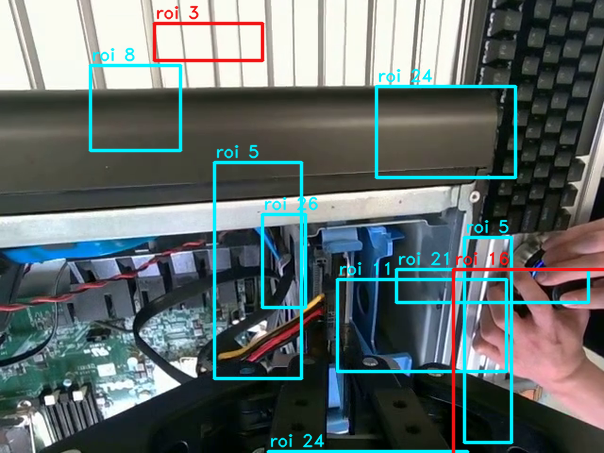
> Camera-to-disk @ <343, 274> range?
Looks like 17.5cm.
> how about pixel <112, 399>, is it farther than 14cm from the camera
Yes.
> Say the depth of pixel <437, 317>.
That's 19.3cm.
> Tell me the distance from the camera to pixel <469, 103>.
Looks like 14.2cm.
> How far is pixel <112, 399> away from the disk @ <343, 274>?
Straight line: 27.4cm.
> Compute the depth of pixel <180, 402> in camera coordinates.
It's about 8.8cm away.
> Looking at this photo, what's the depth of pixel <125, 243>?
The camera is 13.8cm from pixel <125, 243>.
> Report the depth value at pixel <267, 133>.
The camera is 12.8cm from pixel <267, 133>.
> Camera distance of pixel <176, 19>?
26.1cm from the camera.
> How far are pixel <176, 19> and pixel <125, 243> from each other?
Just about 19.9cm.
